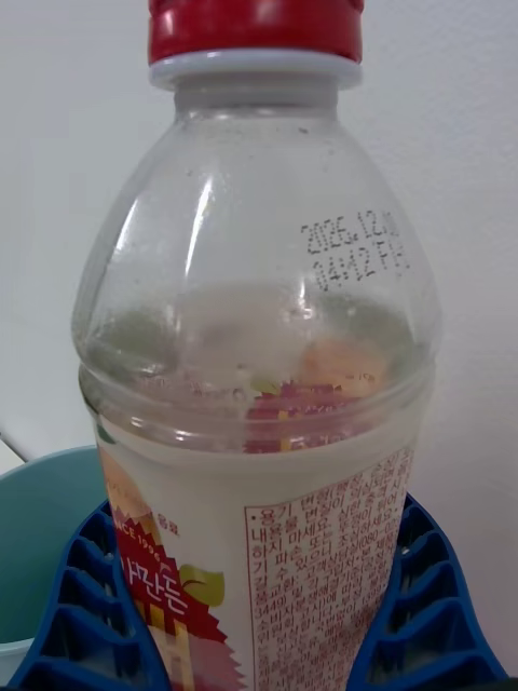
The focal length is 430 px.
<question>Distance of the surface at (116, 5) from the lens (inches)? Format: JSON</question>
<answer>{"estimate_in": 12.1}</answer>
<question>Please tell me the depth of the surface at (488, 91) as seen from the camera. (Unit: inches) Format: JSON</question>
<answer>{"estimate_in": 9.3}</answer>
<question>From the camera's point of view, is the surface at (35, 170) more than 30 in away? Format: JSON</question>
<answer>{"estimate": false}</answer>
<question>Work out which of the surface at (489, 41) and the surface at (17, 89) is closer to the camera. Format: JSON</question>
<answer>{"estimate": "surface at (489, 41)"}</answer>
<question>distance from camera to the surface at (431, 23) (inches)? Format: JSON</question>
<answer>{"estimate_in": 9.4}</answer>
